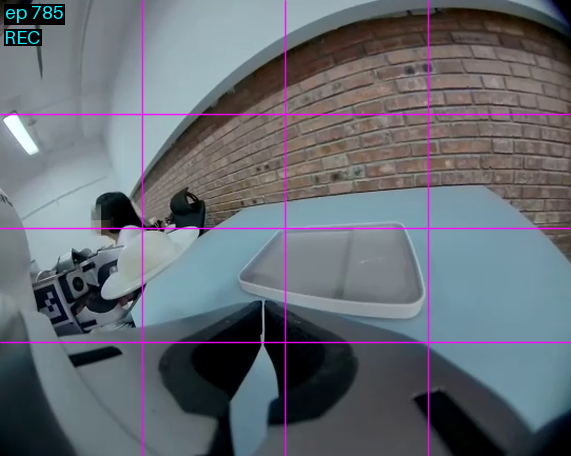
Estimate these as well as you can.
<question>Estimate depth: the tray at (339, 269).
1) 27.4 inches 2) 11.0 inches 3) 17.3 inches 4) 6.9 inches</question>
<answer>2) 11.0 inches</answer>
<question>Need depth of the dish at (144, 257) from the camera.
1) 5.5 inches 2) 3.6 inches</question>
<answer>1) 5.5 inches</answer>
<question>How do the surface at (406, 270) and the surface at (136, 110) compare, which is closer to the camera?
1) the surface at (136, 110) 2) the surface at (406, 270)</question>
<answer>2) the surface at (406, 270)</answer>
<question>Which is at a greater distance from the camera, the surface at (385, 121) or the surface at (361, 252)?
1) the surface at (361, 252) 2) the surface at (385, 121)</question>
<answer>2) the surface at (385, 121)</answer>
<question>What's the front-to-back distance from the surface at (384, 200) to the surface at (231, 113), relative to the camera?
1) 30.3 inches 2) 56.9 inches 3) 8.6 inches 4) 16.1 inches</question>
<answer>3) 8.6 inches</answer>
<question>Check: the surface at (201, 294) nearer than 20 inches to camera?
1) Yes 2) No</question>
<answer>1) Yes</answer>
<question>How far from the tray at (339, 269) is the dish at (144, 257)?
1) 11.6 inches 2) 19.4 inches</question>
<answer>1) 11.6 inches</answer>
